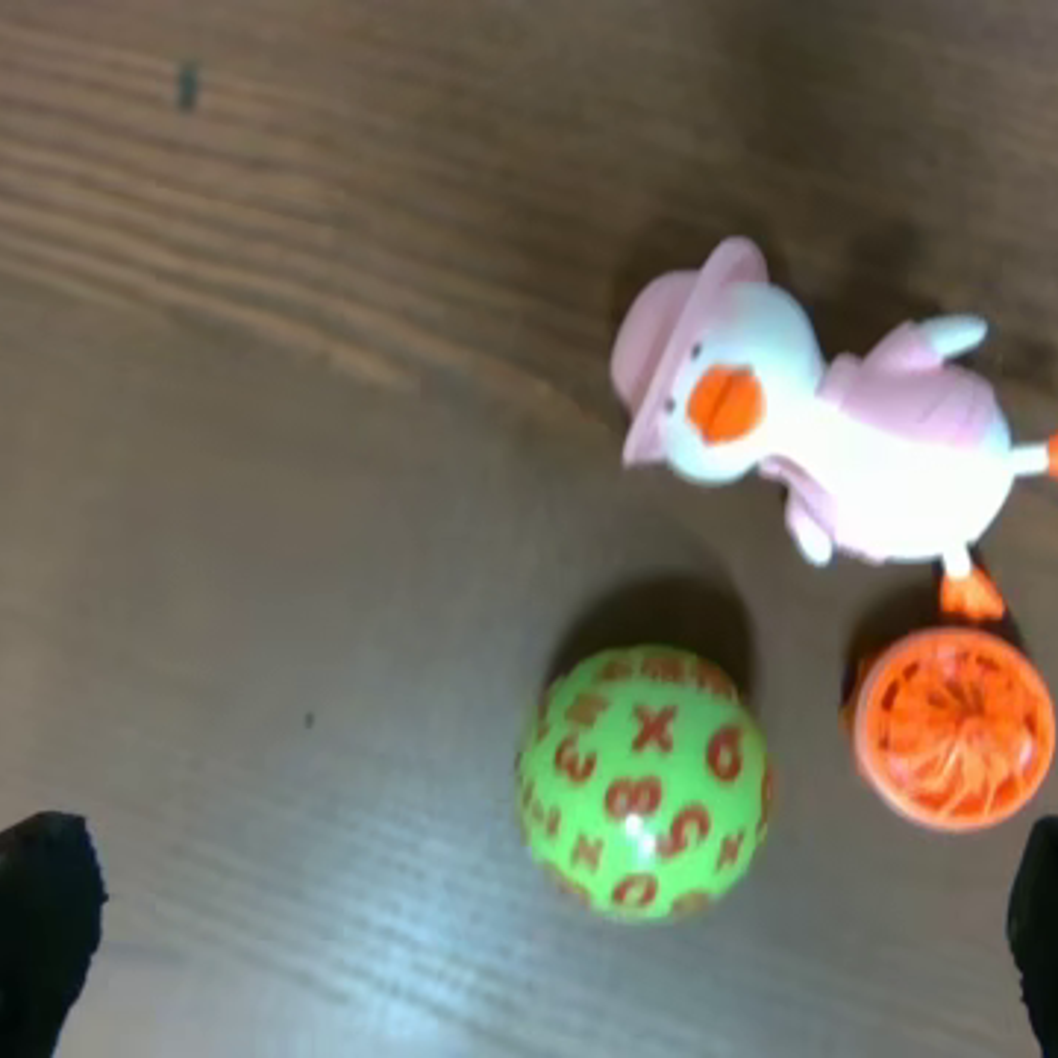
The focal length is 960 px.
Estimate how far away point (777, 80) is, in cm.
28.4
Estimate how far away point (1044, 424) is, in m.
0.276
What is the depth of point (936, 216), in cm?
28.0
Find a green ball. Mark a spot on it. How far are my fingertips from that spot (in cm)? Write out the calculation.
Where the fingertips would meet: pixel (529, 868), depth ≈ 9.5 cm
Green ball: pixel (645, 774), depth ≈ 21.3 cm
Ahead = object depth - fingertip depth = 21.3 - 9.5 = 11.8 cm
Right of the fingertips ≈ 2.5 cm
Down from the fingertips ≈ 2.1 cm
Straight-line distance = sqrt(ahead^2 + right^2 + down^2) = sqrt(11.8^2 + 2.5^2 + 2.1^2) = 12.2 cm
